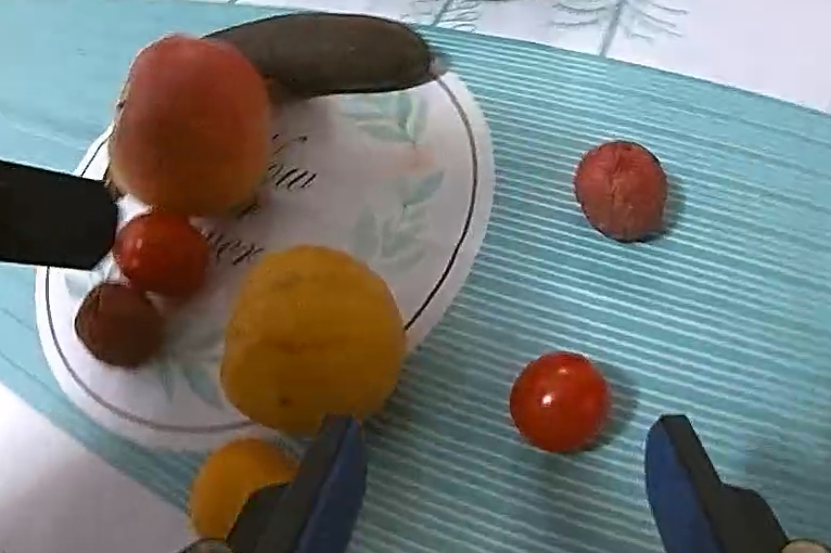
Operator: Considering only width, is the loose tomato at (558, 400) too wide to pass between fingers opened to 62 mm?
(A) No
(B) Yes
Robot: (A)
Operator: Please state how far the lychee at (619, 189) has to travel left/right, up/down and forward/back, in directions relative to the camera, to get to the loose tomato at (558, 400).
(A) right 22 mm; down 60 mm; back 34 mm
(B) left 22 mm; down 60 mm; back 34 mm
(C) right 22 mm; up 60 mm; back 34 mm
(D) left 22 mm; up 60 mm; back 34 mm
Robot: (B)
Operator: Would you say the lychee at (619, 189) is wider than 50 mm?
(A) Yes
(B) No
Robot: (B)
